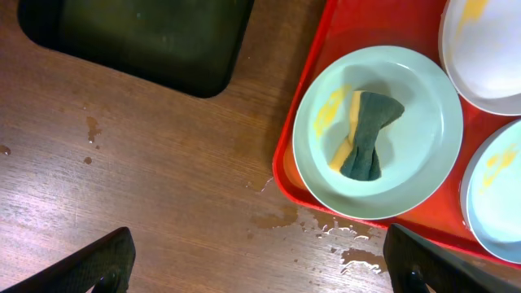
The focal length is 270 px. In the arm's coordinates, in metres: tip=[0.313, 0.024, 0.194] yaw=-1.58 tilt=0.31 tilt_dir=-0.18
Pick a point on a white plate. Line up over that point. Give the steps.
White plate: pixel (389, 70)
Spot straight below the gripper: (249, 149)
Offset right in the picture ≈ 0.151 m
Offset up in the picture ≈ 0.090 m
Picture right, in the arm's axes = (cos(yaw), sin(yaw)) = (cos(-1.58), sin(-1.58)) = (-0.009, -1.000)
Picture up, in the arm's axes = (-sin(yaw), cos(yaw)) = (1.000, -0.009)
Move = offset right × picture right + offset up × picture up = 0.151 × (-0.009, -1.000) + 0.090 × (1.000, -0.009) = (0.089, -0.152) m
Goal = tip + move = (0.313, 0.024) + (0.089, -0.152) = (0.402, -0.128) m
Distance to move = √(0.089² + (-0.152)²) = 0.176 m
Already lined up (within 0.02 m)? 0.176 ≥ 0.02, so no
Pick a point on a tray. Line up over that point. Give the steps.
Tray: pixel (362, 24)
Spot straight below the gripper: (249, 149)
Offset right in the picture ≈ 0.120 m
Offset up in the picture ≈ 0.138 m
Picture right, in the arm's axes = (cos(yaw), sin(yaw)) = (cos(-1.58), sin(-1.58)) = (-0.009, -1.000)
Picture up, in the arm's axes = (-sin(yaw), cos(yaw)) = (1.000, -0.009)
Move = offset right × picture right + offset up × picture up = 0.120 × (-0.009, -1.000) + 0.138 × (1.000, -0.009) = (0.137, -0.121) m
Goal = tip + move = (0.313, 0.024) + (0.137, -0.121) = (0.450, -0.097) m
Distance to move = √(0.137² + (-0.121)²) = 0.183 m
Already lined up (within 0.02 m)? 0.183 ≥ 0.02, so no
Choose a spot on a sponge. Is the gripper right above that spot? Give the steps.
Sponge: pixel (375, 110)
Spot straight below the gripper: (249, 149)
Offset right in the picture ≈ 0.125 m
Offset up in the picture ≈ 0.047 m
Picture right, in the arm's axes = (cos(yaw), sin(yaw)) = (cos(-1.58), sin(-1.58)) = (-0.009, -1.000)
Picture up, in the arm's axes = (-sin(yaw), cos(yaw)) = (1.000, -0.009)
Move = offset right × picture right + offset up × picture up = 0.125 × (-0.009, -1.000) + 0.047 × (1.000, -0.009) = (0.046, -0.125) m
Goal = tip + move = (0.313, 0.024) + (0.046, -0.125) = (0.359, -0.101) m
Distance to move = √(0.046² + (-0.125)²) = 0.133 m
Lined up (within 0.02 m)? 0.133 ≥ 0.02, so no
